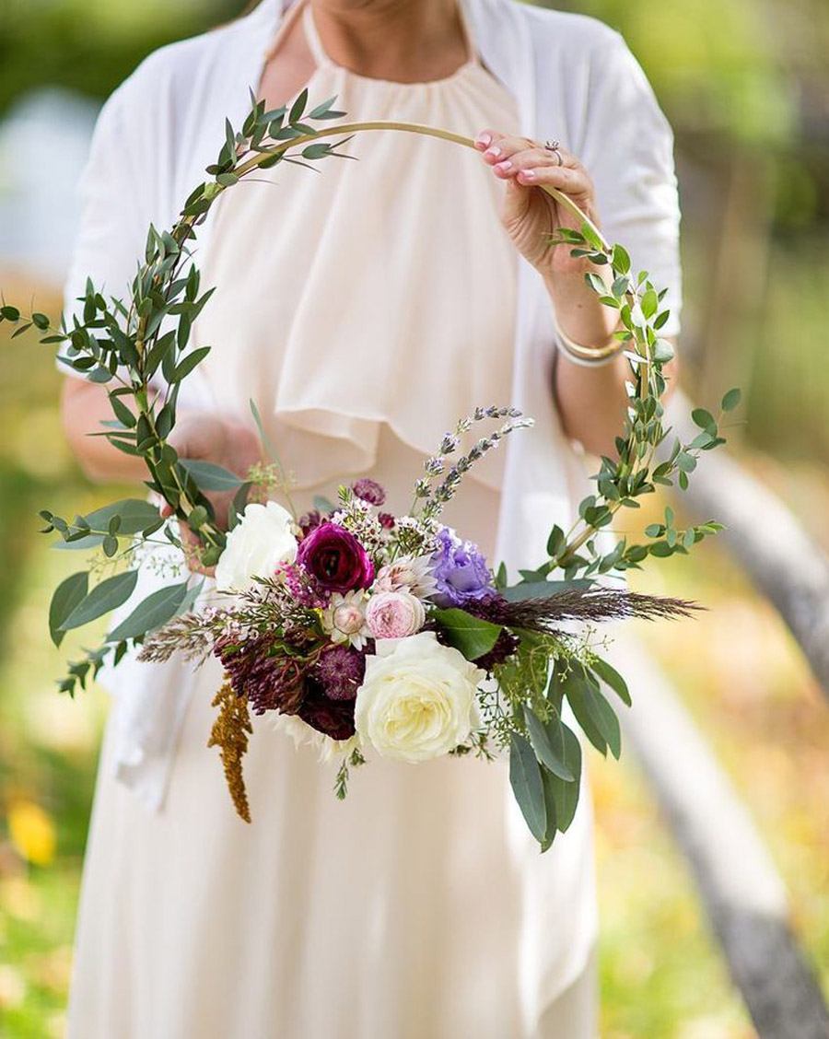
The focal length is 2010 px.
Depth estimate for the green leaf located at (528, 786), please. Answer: 154.0 cm, roughly.
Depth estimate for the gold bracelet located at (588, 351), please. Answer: 173.5 cm, roughly.
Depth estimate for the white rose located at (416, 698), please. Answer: 147.7 cm, roughly.
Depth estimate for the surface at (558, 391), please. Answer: 181.0 cm, roughly.
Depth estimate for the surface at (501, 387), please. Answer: 181.5 cm, roughly.
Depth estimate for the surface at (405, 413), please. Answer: 179.8 cm, roughly.
